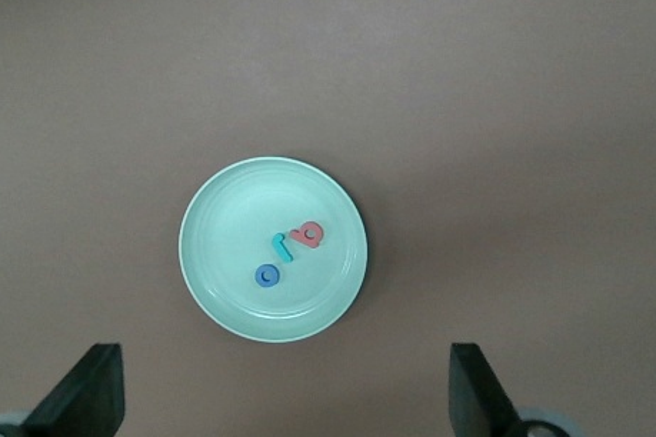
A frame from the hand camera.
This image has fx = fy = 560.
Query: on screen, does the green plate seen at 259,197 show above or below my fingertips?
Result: The green plate seen at 259,197 appears above the fingertips in the photo.
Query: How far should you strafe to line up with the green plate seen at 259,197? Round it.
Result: Just about 6 cm to the left.
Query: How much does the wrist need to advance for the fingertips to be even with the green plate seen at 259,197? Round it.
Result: 43 cm ahead.
